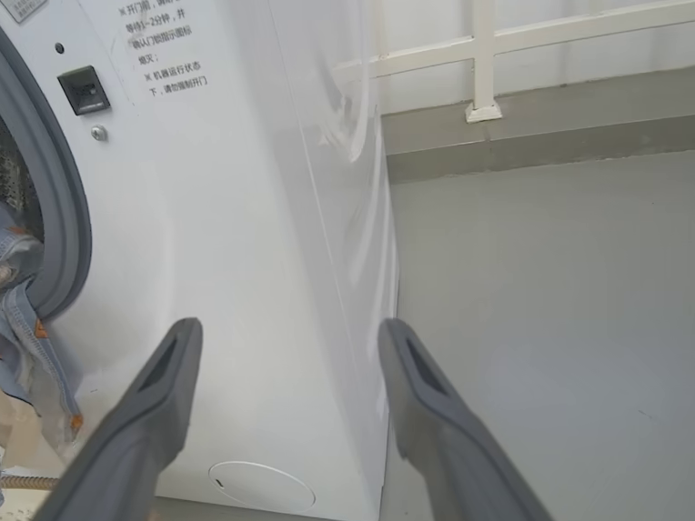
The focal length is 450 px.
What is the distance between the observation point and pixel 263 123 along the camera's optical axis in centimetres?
19.6

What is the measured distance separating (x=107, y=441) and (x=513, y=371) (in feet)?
1.902

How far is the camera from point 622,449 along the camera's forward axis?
1.594 ft

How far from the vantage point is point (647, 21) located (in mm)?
869

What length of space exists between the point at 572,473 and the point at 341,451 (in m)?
0.267

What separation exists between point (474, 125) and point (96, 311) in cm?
87.3

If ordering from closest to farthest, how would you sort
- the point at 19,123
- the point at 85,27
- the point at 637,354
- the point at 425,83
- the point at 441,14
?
the point at 85,27
the point at 19,123
the point at 637,354
the point at 441,14
the point at 425,83

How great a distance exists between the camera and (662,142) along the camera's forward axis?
89.9cm

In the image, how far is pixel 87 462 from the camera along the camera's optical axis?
0.200ft

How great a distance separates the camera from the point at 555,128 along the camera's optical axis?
36.37 inches

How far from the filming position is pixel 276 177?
21.0 cm

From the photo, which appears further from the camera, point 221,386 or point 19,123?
point 221,386

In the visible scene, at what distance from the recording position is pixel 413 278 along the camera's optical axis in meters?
0.750

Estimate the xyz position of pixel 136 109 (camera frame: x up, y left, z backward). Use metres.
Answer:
(0.070, 0.096, -0.193)

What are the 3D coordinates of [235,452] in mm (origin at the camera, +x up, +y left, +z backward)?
(-168, 96, -375)

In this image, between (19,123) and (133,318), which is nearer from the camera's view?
(19,123)

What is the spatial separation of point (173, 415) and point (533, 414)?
20.99 inches

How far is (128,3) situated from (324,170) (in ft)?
0.483

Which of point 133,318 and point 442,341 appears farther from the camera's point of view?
point 442,341

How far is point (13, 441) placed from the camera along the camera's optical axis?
0.310 metres

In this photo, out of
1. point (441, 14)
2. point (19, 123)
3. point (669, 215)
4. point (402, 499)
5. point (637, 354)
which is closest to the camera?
point (19, 123)

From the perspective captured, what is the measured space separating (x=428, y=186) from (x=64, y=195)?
31.94 inches

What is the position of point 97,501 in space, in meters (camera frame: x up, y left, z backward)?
(-0.033, 0.034, -0.055)
